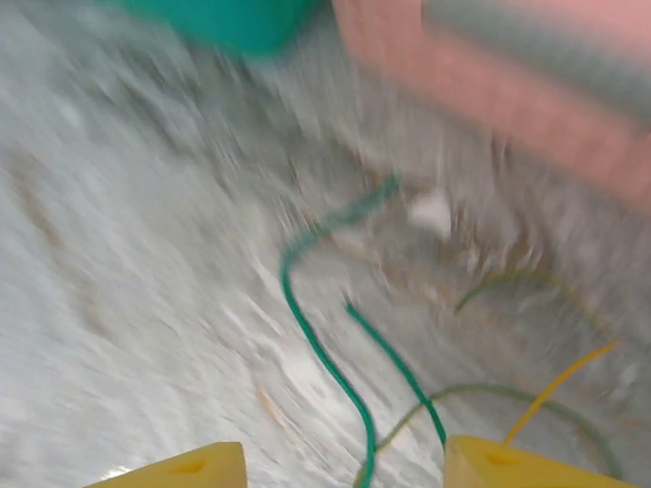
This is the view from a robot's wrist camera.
The teal basket at 238,21 right or left of gripper?
left
Is the gripper's fingertip position past the teal basket at 238,21 after moving 0.099 meters forward?
no
